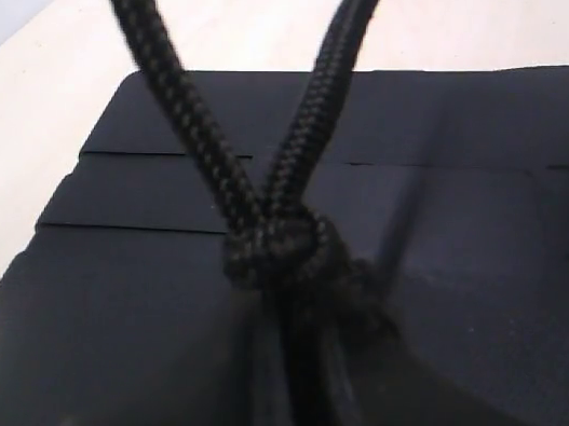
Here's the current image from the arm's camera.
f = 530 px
- Straight-line distance, the spot at (170,257) to the spot at (434,224), in centimeters? No need to be exact. Leave out the unit.
= 9
- Straight-line distance, the spot at (197,14) to the spot at (282,200), in centimeters? No need to be exact. Leave out the unit.
= 37
- Straight-line distance, the spot at (46,11) to the spot at (77,100), in centimeters? No need to be exact. Leave out the unit.
= 16
- How far back from the lens is the spot at (197,14), in centimeters? No need to be exact. Leave out the unit.
= 43
- Estimate how far from the lens the spot at (46,11) is. (Unit: centimeters) No need to be exact. Leave out the unit.
= 48
- Please report the distance between the lens and the spot at (282,200). (Unit: centimeters) No need to be exact. Leave out the unit.
= 11
- Camera-to-spot at (77,100) range, in centimeters? No need to be exact. Leave out the unit.
= 38
